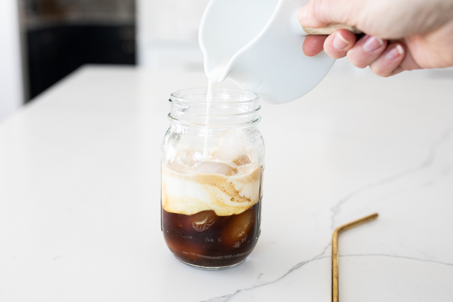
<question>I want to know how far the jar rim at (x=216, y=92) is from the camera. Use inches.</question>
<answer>22.0 in</answer>
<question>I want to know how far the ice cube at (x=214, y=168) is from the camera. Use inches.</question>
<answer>19.3 in</answer>
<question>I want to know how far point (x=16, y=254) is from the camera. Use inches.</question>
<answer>20.4 in</answer>
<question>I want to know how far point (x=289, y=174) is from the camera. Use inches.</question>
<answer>27.3 in</answer>
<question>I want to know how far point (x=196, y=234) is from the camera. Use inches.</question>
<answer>19.6 in</answer>
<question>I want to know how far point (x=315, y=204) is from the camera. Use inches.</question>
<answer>24.3 in</answer>
